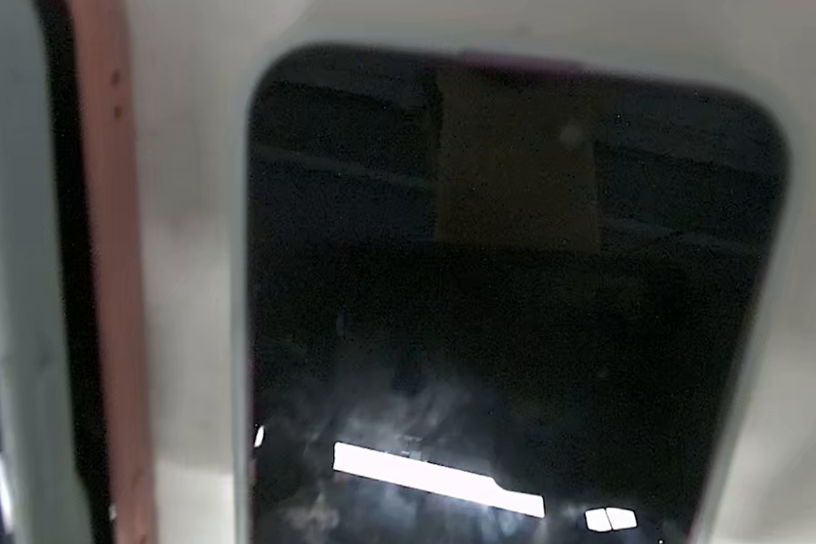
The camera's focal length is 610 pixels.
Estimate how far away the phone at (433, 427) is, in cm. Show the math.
Physical span ≈ 7.7 cm
Opposite edges: (250, 427), (722, 427)
Apparent span = 722 - 250 = 472 px
Distance from the camera = focal length × physical span / apparent span = 610 × 7.7 / 472 = 10.0 cm
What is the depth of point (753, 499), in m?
0.102
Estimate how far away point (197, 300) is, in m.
0.100
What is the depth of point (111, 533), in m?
0.103
